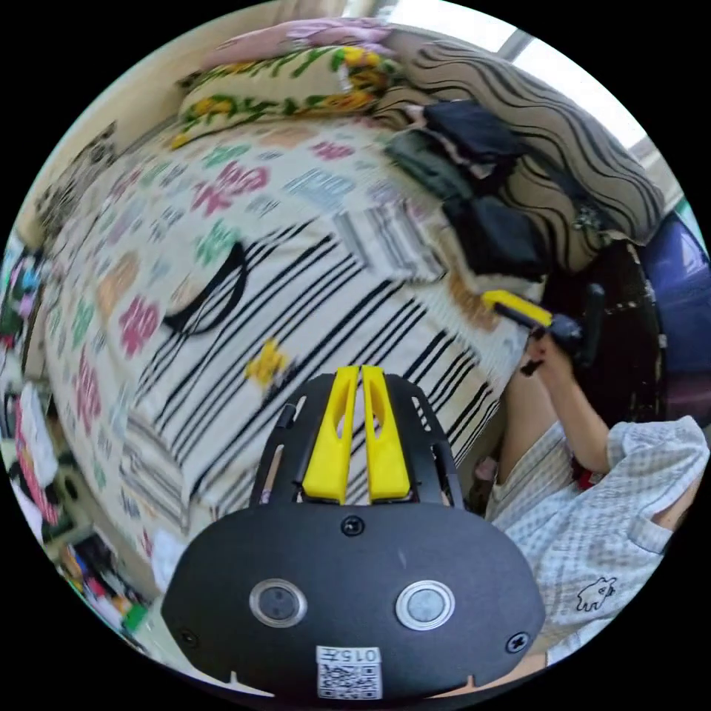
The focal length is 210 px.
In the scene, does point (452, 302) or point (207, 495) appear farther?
point (452, 302)

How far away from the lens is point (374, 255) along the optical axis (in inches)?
15.51

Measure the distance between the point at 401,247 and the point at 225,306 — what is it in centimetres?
37.5

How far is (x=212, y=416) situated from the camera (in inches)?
12.08

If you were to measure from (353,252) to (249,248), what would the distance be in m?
0.21

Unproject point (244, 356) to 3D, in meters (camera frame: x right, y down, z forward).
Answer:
(-0.195, -0.010, 0.329)

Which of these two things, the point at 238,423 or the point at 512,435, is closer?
the point at 238,423

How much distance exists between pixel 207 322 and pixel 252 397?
16.6cm

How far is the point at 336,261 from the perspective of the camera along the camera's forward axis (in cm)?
37.8

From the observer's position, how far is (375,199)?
0.42 meters

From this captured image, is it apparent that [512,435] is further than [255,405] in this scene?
Yes

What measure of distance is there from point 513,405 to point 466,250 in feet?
1.32

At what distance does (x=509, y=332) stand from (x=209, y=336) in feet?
2.16

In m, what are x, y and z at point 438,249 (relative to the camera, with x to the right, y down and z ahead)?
(0.189, -0.266, 0.428)

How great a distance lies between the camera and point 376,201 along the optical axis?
1.380 feet

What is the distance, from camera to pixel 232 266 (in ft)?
1.11

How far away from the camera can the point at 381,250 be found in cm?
39.9

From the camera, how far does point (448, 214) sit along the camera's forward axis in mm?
377

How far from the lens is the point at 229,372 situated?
0.32 m

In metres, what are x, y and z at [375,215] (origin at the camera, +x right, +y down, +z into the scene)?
(0.041, -0.338, 0.412)

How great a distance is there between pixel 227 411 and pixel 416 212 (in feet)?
1.99
